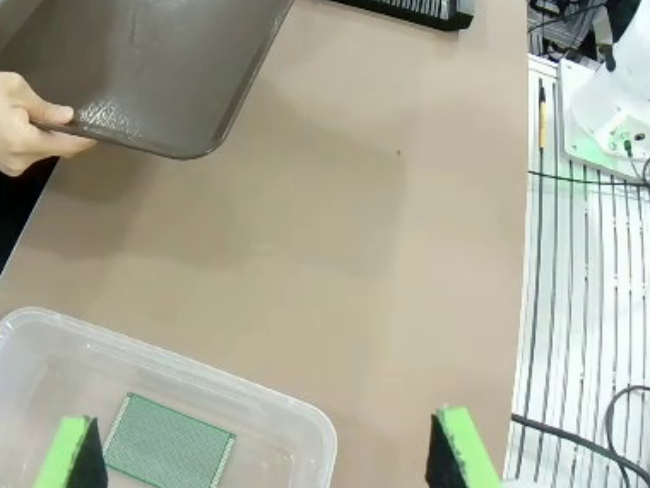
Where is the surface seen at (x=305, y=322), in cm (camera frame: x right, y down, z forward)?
(-2.1, 8.5, 66.6)

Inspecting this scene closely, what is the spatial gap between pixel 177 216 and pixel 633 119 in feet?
2.66

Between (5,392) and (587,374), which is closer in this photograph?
(5,392)

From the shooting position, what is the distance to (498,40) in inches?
37.21

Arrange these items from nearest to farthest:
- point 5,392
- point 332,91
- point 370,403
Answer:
point 5,392, point 370,403, point 332,91

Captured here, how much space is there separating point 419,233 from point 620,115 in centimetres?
52.7

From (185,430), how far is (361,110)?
1.552ft

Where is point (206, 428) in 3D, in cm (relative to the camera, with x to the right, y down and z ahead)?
(-11.6, 18.5, 58.9)

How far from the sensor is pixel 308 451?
21.73 inches

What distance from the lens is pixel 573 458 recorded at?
0.79m

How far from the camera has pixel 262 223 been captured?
0.71 metres

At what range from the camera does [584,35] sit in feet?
7.30

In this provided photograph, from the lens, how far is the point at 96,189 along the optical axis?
27.36 inches

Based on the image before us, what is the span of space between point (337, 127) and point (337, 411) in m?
0.37

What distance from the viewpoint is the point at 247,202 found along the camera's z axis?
0.72 m

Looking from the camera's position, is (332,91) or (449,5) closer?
(332,91)

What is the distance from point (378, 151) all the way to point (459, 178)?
0.368ft

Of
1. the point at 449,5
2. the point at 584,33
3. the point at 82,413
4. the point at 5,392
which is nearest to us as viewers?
the point at 5,392

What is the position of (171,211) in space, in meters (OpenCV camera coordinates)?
(-0.176, -0.038, 0.698)

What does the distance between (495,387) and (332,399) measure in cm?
18.9

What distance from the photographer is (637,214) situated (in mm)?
1013

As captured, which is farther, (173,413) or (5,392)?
(173,413)

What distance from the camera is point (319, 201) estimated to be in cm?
74.0
